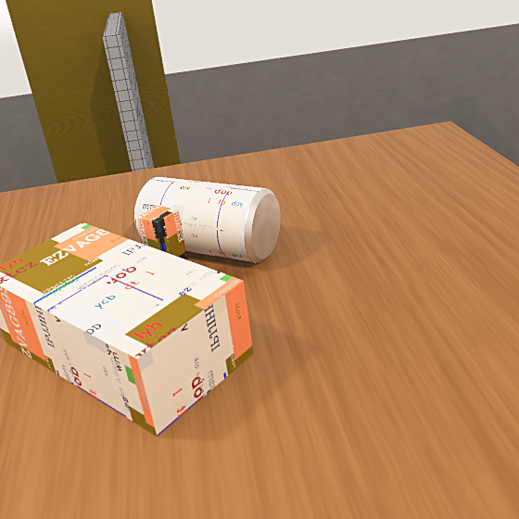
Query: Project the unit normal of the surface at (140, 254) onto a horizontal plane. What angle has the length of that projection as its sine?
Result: 0 degrees
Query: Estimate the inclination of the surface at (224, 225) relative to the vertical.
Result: 23 degrees
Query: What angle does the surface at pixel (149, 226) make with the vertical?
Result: 0 degrees
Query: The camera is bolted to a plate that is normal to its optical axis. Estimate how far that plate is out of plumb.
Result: 30 degrees
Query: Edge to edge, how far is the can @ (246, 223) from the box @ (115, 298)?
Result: 5cm
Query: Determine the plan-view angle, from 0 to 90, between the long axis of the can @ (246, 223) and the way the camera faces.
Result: 61 degrees
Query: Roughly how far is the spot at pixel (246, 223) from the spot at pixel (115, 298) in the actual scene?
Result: 15cm
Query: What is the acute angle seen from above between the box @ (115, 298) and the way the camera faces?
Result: 47 degrees
